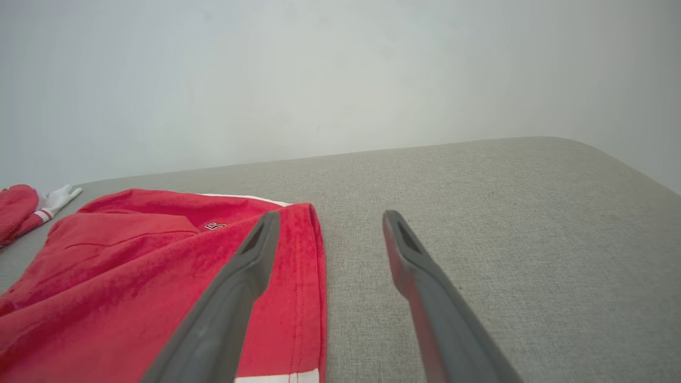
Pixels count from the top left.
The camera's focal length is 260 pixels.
Q1. distance from camera to the spot at 590,353 (cm)? Leave out the unit.
A1. 14.9

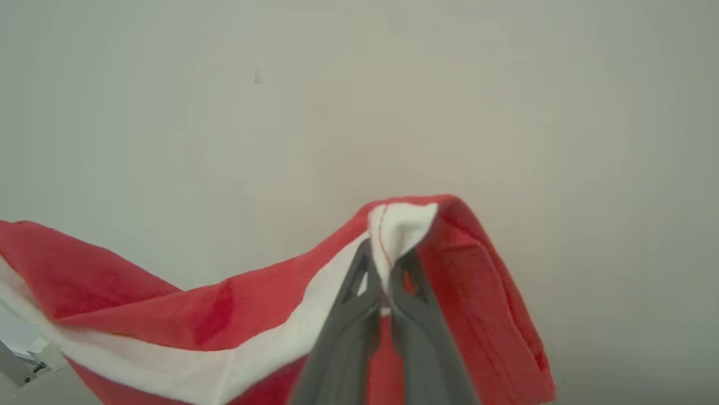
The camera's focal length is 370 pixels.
Q2. distance from camera to the spot at 628,282 (cm)? Leave out the unit.
A2. 28.2

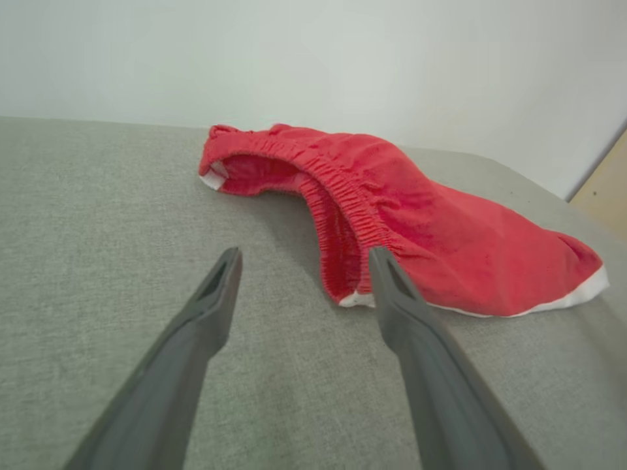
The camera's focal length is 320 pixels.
Q3. distance from camera to the spot at 355,383 (cm)? Leave out the unit.
A3. 16.2

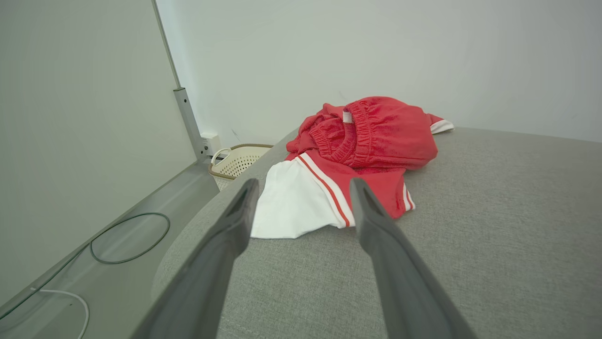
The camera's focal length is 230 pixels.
Q4. distance from camera to the spot at 195,233 (cm)? Leave out the unit.
A4. 27.4

